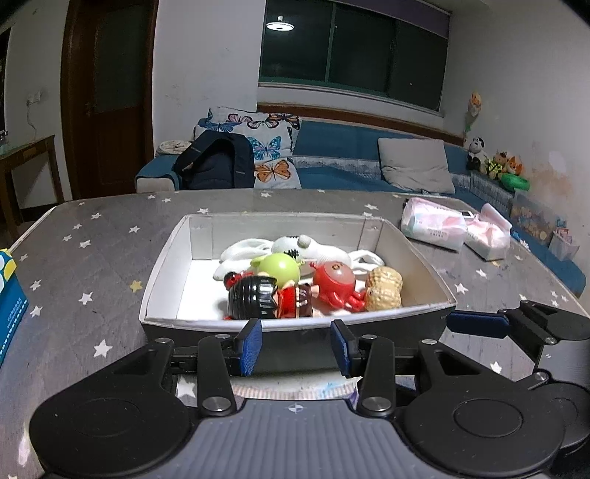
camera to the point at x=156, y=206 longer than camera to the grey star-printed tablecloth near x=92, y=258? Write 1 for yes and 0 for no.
1
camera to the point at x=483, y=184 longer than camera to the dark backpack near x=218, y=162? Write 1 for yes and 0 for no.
1
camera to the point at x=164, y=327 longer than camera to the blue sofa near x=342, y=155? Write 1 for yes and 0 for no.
0
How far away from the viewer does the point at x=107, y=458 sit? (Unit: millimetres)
About 34 millimetres
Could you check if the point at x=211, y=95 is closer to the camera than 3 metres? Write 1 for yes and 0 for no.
1
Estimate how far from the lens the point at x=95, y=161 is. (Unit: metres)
About 1.823 metres
